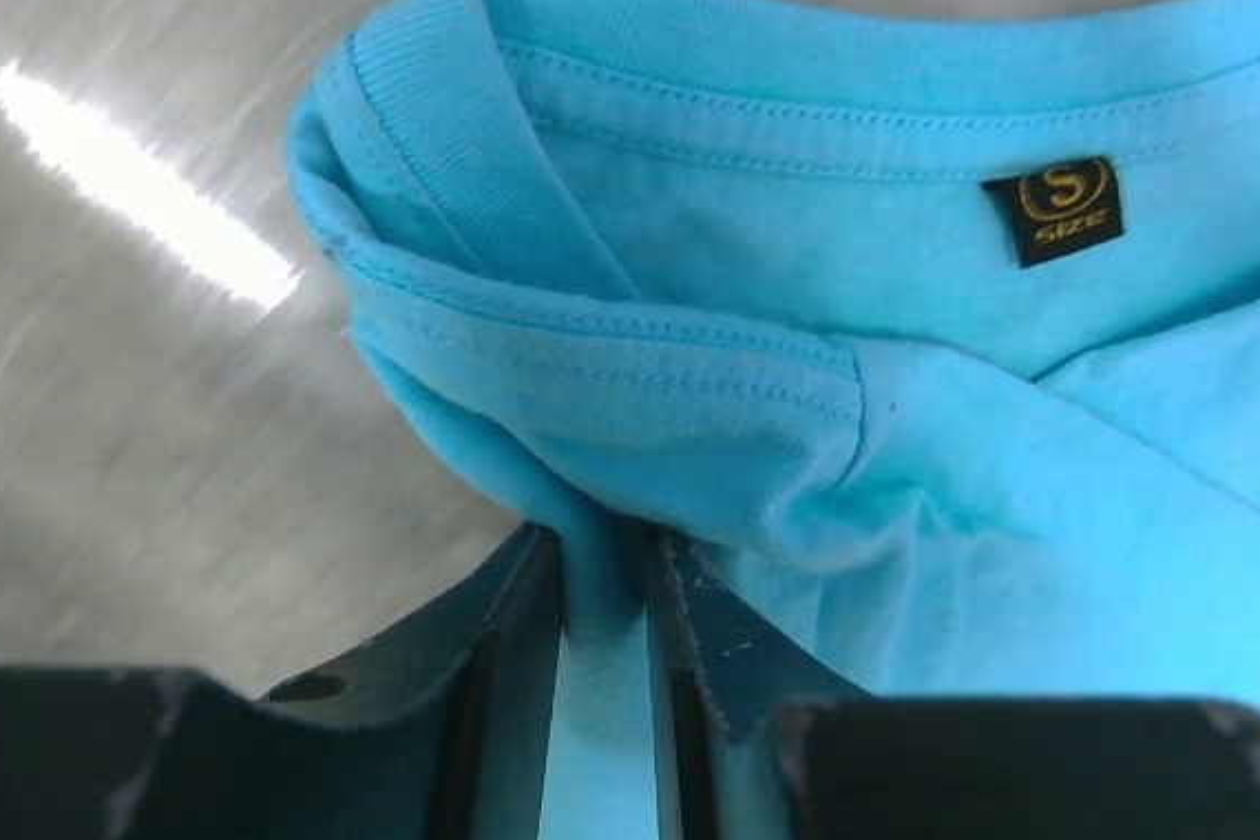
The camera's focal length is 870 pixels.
Is the small black label narrow enough to grasp if the fingers open to 40mm?
yep
From the camera's view, to reach the small black label, which way must the teal t-shirt at (668, 242) travel horizontally?
right
